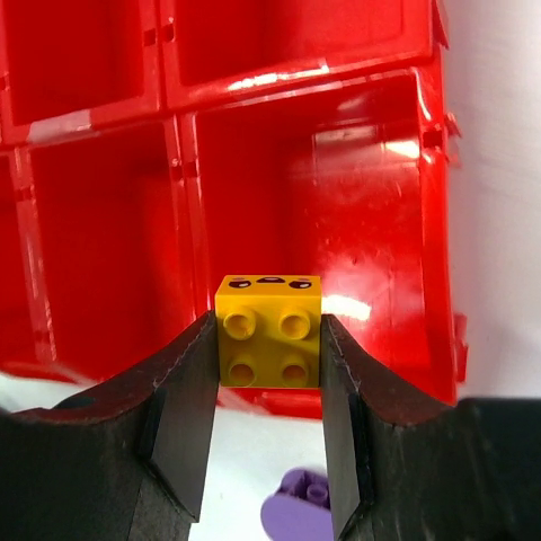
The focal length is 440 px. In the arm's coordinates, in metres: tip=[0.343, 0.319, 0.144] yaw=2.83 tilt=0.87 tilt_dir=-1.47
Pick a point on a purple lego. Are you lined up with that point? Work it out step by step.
Purple lego: at (295, 513)
Going straight down, the gripper lands at: (270, 323)
Offset right in the picture ≈ -0.038 m (measured in the arm's xy plane; from this camera angle, the point appears right of the landing spot)
Offset up in the picture ≈ -0.144 m
Picture right, in the arm's axes = (cos(yaw), sin(yaw)) = (cos(2.83), sin(2.83)) = (-0.952, 0.307)
Picture up, in the arm's axes = (-sin(yaw), cos(yaw)) = (-0.307, -0.952)
Move = offset right × picture right + offset up × picture up = -0.038 × (-0.952, 0.307) + (-0.144) × (-0.307, -0.952) = (0.080, 0.125) m
New position = tip + move = (0.343, 0.319) + (0.080, 0.125) = (0.423, 0.444) m
Length of the move = √(0.080² + 0.125²) = 0.148 m
Lined up (within 0.02 m)? 0.148 ≥ 0.02, so no
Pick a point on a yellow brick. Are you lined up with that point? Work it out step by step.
Yellow brick: at (268, 315)
Going straight down, the gripper lands at: (270, 323)
Offset right in the picture ≈ 0.009 m
Offset up in the picture ≈ 0.006 m
Picture right, in the arm's axes = (cos(yaw), sin(yaw)) = (cos(2.83), sin(2.83)) = (-0.952, 0.307)
Picture up, in the arm's axes = (-sin(yaw), cos(yaw)) = (-0.307, -0.952)
Move = offset right × picture right + offset up × picture up = 0.009 × (-0.952, 0.307) + 0.006 × (-0.307, -0.952) = (-0.010, -0.003) m
New position = tip + move = (0.343, 0.319) + (-0.010, -0.003) = (0.333, 0.316) m
Length of the move = √((-0.010)² + (-0.003)²) = 0.010 m
Lined up (within 0.02 m)? 0.010 < 0.02, so yes
